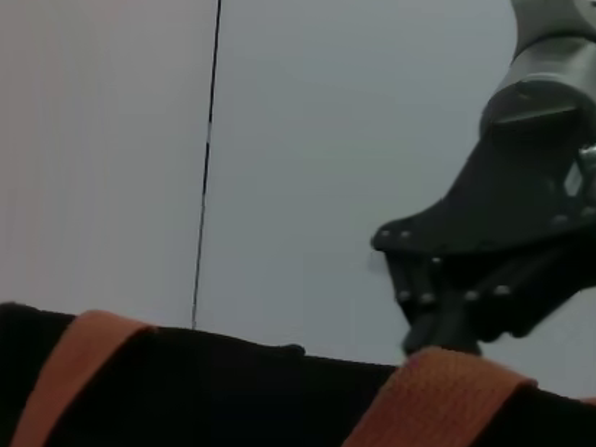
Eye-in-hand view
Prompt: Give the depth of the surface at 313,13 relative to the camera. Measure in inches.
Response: 35 in.

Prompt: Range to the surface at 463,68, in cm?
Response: 85 cm.

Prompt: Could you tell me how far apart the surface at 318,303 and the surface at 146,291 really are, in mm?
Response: 167 mm.

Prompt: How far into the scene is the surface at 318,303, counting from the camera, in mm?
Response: 861 mm.

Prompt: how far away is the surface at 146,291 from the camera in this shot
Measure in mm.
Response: 815 mm.

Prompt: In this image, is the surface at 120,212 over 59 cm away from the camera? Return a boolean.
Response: True

